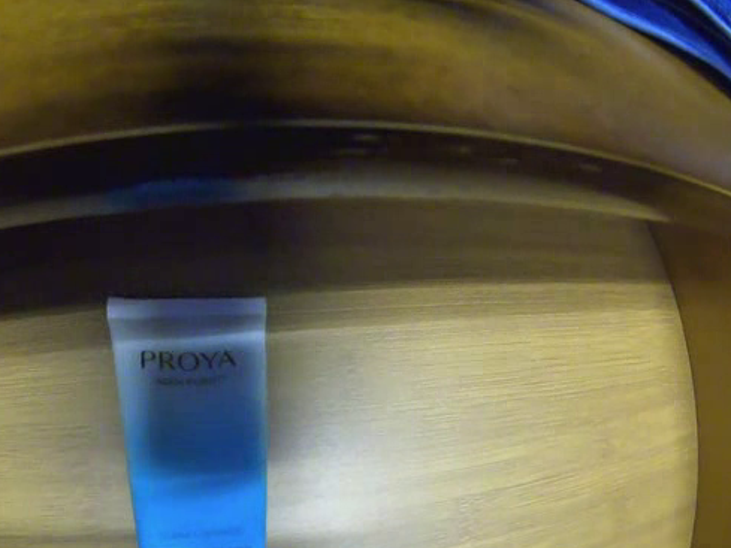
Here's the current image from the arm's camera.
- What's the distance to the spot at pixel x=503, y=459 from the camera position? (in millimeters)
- 149 millimeters
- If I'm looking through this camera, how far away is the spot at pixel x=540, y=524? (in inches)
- 5.9 inches
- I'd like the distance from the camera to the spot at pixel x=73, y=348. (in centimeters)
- 11.7 centimeters
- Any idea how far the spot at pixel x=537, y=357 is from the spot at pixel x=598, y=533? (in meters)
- 0.090 meters
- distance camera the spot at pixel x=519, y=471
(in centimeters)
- 15.1 centimeters
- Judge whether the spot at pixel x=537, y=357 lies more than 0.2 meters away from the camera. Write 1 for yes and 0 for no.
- 0
